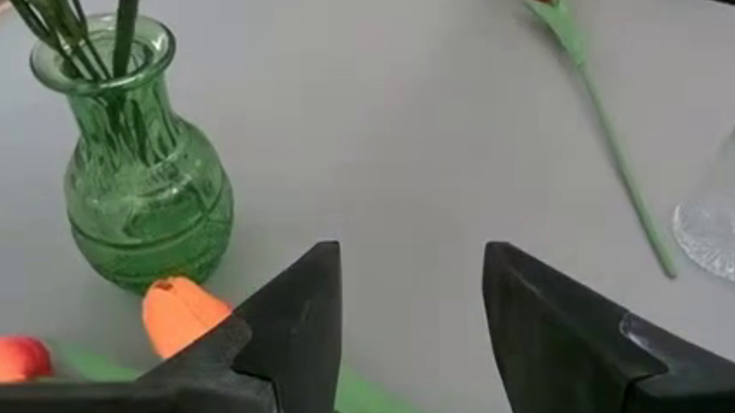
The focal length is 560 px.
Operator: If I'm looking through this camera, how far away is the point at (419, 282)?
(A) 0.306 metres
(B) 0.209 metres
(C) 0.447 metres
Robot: A
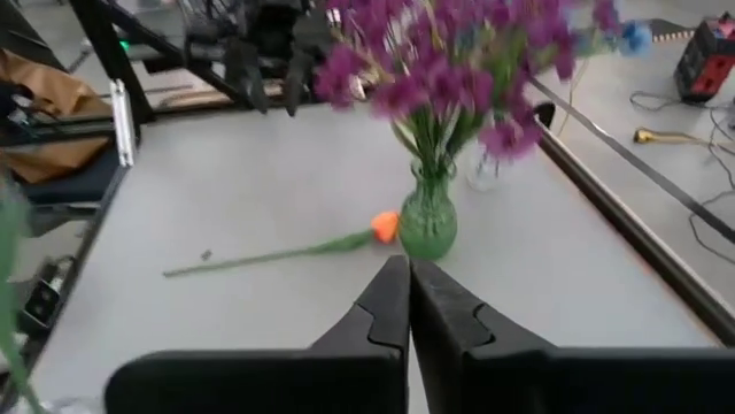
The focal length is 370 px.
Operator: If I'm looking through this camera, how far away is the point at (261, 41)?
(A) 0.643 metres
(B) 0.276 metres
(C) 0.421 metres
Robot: C
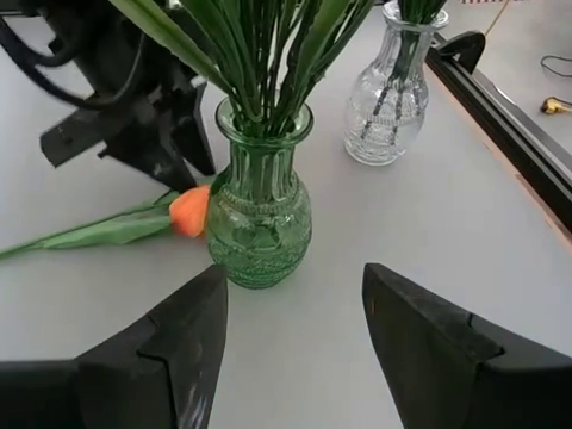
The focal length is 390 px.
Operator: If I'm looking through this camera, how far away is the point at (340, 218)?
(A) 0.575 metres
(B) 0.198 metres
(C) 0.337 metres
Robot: C
